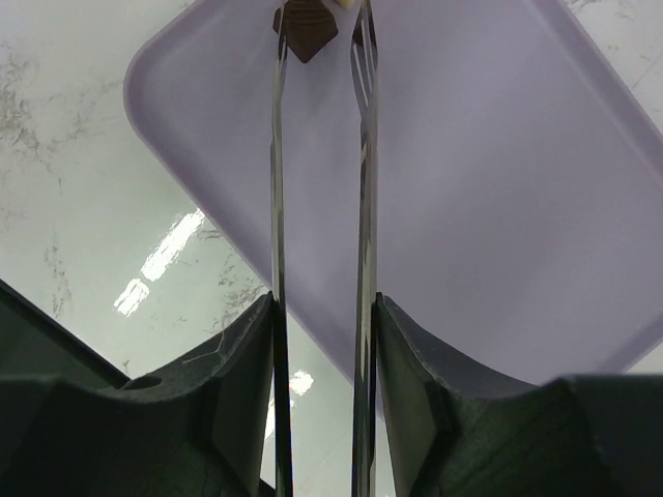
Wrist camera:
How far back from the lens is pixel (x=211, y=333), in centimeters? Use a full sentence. Seen from the camera, pixel (x=211, y=333) lies at a depth of 23.2cm.
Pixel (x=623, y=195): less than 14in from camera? yes
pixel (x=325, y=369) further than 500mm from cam no
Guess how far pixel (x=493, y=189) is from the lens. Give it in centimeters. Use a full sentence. Pixel (x=493, y=189) lies at roughly 23.0cm from the camera.
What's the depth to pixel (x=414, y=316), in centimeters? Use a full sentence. The z-distance from the camera to pixel (x=414, y=316) is 23.3cm.
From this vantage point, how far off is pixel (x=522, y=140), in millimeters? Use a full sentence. Relative to the camera, pixel (x=522, y=140) sits at a depth of 229mm.
